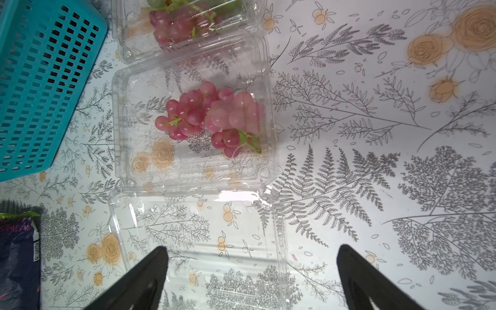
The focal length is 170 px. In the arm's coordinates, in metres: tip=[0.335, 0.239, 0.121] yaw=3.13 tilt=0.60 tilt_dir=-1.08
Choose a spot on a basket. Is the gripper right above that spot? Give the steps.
Basket: pixel (52, 33)
Where the gripper would land: (281, 209)
Offset right in the image: about -0.300 m
Offset up in the image: about 0.213 m
Image right, in the arm's axes = (cos(yaw), sin(yaw)) = (cos(3.13), sin(3.13)) = (-1.000, 0.012)
Image up, in the arm's axes = (-sin(yaw), cos(yaw)) = (-0.012, -1.000)
Move = offset right * image right + offset up * image up = -0.300 * (-1.000, 0.012) + 0.213 * (-0.012, -1.000) = (0.297, -0.217) m
Goal = tip + move = (0.335, 0.239) + (0.297, -0.217) = (0.632, 0.022) m
Distance to move = sqrt(0.297^2 + (-0.217)^2) = 0.368 m
Lined up (within 0.02 m)? 0.368 >= 0.02, so no
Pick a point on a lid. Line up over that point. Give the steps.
Lid: pixel (162, 18)
Where the gripper would land: (281, 209)
Offset right in the image: about -0.127 m
Offset up in the image: about 0.204 m
Image right, in the arm's axes = (cos(yaw), sin(yaw)) = (cos(3.13), sin(3.13)) = (-1.000, 0.012)
Image up, in the arm's axes = (-sin(yaw), cos(yaw)) = (-0.012, -1.000)
Move = offset right * image right + offset up * image up = -0.127 * (-1.000, 0.012) + 0.204 * (-0.012, -1.000) = (0.125, -0.206) m
Goal = tip + move = (0.335, 0.239) + (0.125, -0.206) = (0.460, 0.033) m
Distance to move = sqrt(0.125^2 + (-0.206)^2) = 0.241 m
Already lined up (within 0.02 m)? 0.241 >= 0.02, so no
